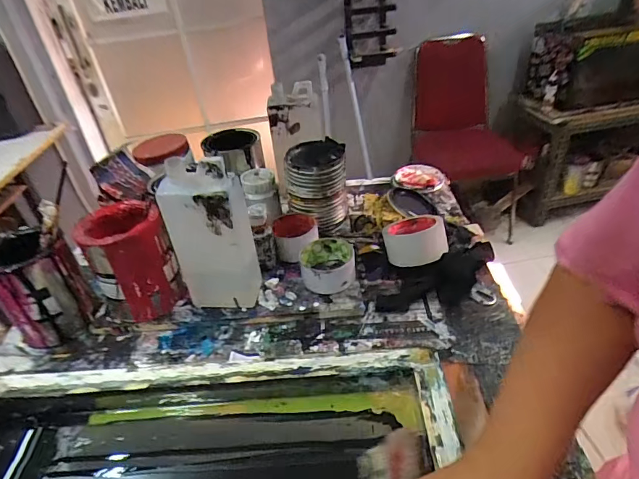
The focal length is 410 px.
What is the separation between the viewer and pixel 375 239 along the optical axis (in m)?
0.708

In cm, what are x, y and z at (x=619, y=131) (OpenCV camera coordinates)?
(144.7, -52.3, 199.4)

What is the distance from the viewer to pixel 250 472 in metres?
0.427

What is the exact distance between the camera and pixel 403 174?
0.893 m

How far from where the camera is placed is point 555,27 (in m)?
1.986

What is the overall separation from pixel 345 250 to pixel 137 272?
308 millimetres

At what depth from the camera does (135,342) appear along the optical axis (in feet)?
1.941

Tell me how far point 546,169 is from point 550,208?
0.714ft

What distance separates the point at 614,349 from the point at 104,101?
2216 millimetres

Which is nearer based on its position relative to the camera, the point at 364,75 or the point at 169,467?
the point at 169,467

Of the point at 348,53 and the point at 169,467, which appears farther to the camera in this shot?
the point at 348,53

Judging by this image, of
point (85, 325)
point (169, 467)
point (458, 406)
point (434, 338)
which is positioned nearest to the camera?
point (169, 467)

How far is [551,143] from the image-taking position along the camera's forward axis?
1.970 metres

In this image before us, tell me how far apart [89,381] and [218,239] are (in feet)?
0.741

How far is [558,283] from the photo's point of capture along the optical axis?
0.386 m

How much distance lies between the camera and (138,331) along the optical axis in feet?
1.973

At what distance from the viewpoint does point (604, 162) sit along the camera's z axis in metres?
2.066

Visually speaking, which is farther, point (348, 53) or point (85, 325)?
point (348, 53)

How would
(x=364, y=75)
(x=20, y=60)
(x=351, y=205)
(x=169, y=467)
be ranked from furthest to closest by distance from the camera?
(x=364, y=75), (x=20, y=60), (x=351, y=205), (x=169, y=467)

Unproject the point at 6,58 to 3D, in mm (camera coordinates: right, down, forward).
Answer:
(-1200, -695, 1581)

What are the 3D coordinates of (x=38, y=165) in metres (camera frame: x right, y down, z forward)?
(-1.152, -0.305, 1.694)

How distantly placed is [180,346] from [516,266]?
165.8cm

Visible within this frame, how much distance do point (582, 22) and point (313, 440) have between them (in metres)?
2.362
